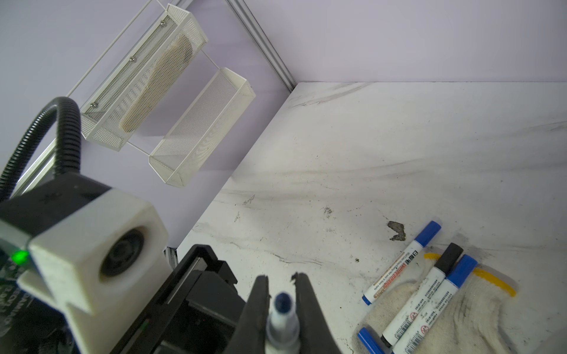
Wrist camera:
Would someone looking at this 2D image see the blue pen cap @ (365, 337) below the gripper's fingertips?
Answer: Yes
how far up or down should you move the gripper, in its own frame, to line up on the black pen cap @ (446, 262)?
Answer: Down by 104 mm
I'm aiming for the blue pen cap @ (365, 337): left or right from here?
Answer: Right
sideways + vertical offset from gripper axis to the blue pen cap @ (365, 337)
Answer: Right by 107 mm, down by 195 mm
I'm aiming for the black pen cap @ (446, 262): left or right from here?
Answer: Right
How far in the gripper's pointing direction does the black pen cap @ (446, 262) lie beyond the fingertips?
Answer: Around 98 mm
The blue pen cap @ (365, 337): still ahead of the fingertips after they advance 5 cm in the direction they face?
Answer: Yes
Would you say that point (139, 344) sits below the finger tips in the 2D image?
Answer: Yes
